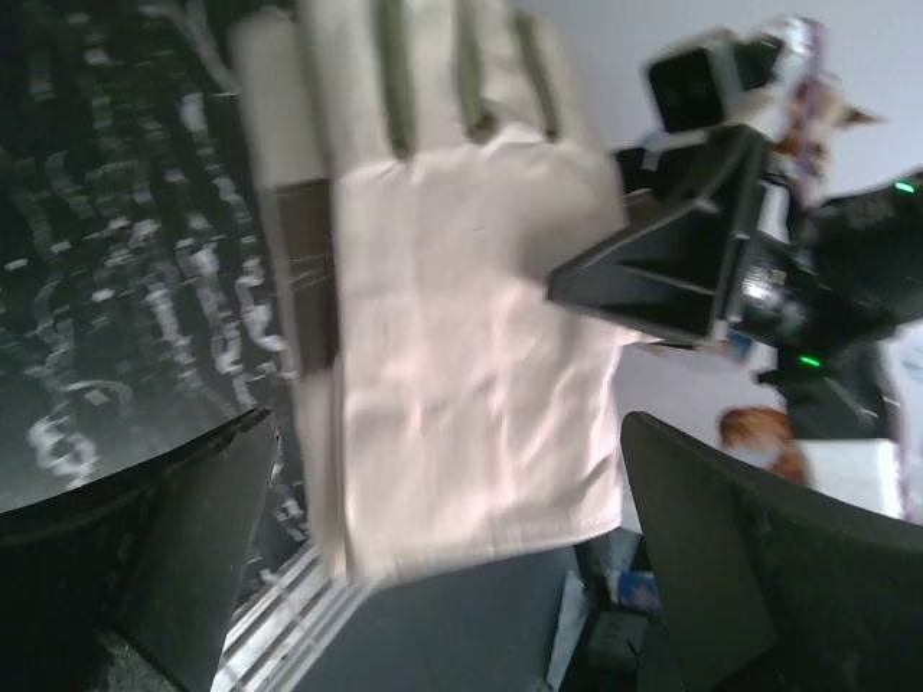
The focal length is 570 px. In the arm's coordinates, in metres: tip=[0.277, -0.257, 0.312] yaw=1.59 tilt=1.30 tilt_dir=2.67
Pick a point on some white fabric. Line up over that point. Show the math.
White fabric: at (469, 453)
Where the gripper would land: left of the picture
Offset right in the picture ~ 0.071 m
Offset up in the picture ~ -0.010 m
Picture right, in the arm's axes = (cos(yaw), sin(yaw)) = (cos(1.59), sin(1.59)) = (-0.019, 1.000)
Picture up, in the arm's axes = (-sin(yaw), cos(yaw)) = (-1.000, -0.019)
Move = offset right * picture right + offset up * picture up = 0.071 * (-0.019, 1.000) + (-0.010) * (-1.000, -0.019) = (0.009, 0.071) m
Goal = tip + move = (0.277, -0.257) + (0.009, 0.071) = (0.286, -0.186) m
Distance to move = sqrt(0.009**2 + 0.071**2) = 0.072 m
Lined up before moving (within 0.02 m)? 0.072 >= 0.02, so no
